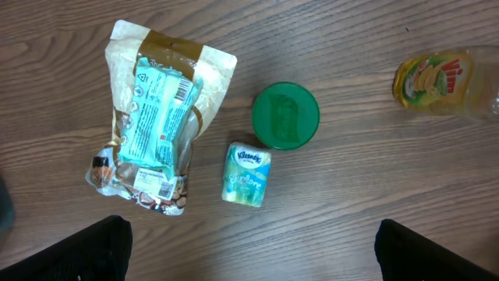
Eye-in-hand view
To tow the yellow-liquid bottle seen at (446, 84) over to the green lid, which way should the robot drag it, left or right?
left

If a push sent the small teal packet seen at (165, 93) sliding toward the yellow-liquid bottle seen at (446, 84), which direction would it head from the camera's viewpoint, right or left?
right

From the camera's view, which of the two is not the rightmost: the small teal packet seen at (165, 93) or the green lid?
the small teal packet

